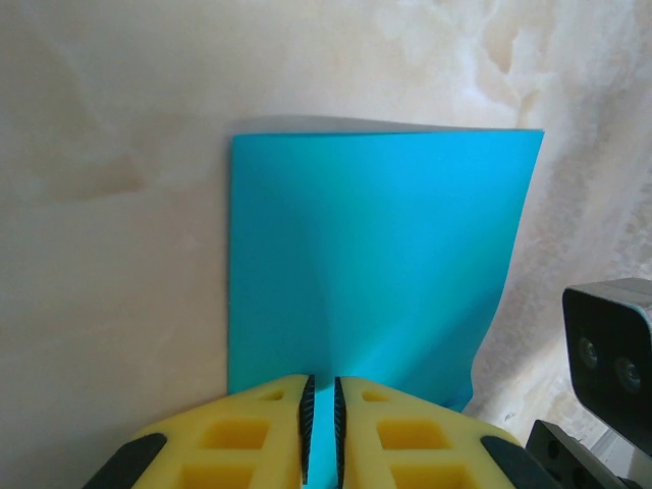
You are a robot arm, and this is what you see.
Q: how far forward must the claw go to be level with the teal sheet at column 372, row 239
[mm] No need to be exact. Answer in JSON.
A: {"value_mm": 10}
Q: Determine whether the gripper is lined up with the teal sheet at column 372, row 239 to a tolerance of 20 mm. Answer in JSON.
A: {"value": false}
